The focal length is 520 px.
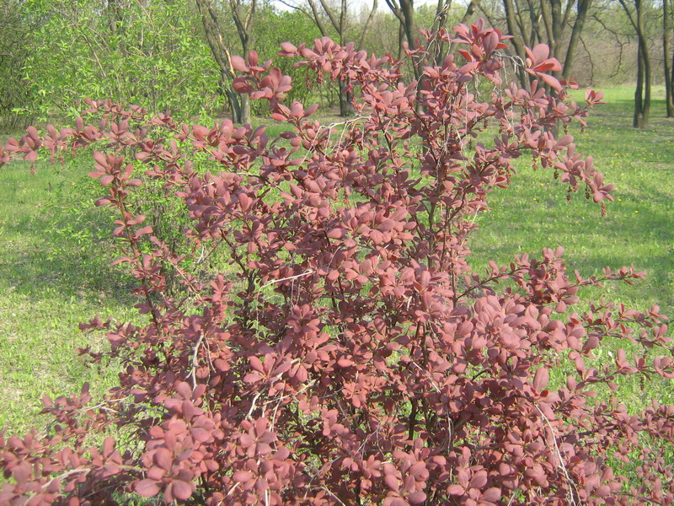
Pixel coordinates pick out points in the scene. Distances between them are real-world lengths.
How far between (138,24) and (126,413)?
4090mm

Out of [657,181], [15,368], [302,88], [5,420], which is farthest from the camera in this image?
[302,88]

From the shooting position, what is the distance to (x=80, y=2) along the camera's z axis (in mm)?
4809

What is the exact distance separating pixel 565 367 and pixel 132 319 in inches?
145

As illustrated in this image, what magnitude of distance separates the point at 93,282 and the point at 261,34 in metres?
21.6

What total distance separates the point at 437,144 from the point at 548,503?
123cm

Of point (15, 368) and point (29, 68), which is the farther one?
point (29, 68)

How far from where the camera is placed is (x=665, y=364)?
1825mm

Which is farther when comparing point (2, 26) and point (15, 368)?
point (2, 26)

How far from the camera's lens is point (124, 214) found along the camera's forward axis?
179cm

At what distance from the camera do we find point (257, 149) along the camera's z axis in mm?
1704

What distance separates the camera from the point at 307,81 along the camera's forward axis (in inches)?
82.7

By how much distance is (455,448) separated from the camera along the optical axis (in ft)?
5.52

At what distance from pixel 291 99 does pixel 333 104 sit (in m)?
6.29

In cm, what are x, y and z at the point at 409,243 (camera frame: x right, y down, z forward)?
(30, -4, 216)

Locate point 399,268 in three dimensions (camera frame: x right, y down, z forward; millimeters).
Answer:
(235, 58, 1958)

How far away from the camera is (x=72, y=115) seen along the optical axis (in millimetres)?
4527

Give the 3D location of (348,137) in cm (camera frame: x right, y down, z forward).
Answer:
(4, -45, 205)

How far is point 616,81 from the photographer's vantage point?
29594mm

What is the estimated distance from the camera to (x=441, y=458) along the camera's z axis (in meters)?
1.47

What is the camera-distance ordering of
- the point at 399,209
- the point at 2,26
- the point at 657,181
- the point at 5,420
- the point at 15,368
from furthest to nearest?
1. the point at 2,26
2. the point at 657,181
3. the point at 15,368
4. the point at 5,420
5. the point at 399,209

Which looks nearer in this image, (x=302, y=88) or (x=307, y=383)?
(x=307, y=383)

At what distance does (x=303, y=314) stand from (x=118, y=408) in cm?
91
